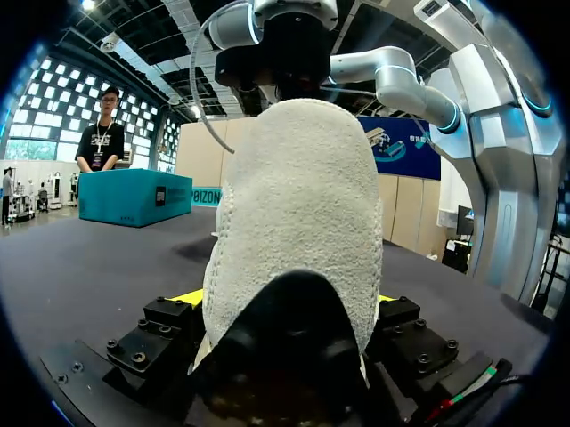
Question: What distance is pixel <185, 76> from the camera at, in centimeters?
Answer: 405.7 centimeters.

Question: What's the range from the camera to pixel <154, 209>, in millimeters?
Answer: 419 millimeters.

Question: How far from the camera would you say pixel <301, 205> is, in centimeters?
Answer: 5.6 centimeters.

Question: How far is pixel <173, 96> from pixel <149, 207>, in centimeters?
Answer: 731.0 centimeters.

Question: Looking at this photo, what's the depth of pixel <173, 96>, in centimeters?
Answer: 492.0 centimeters.

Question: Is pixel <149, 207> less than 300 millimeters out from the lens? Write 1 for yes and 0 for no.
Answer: 0

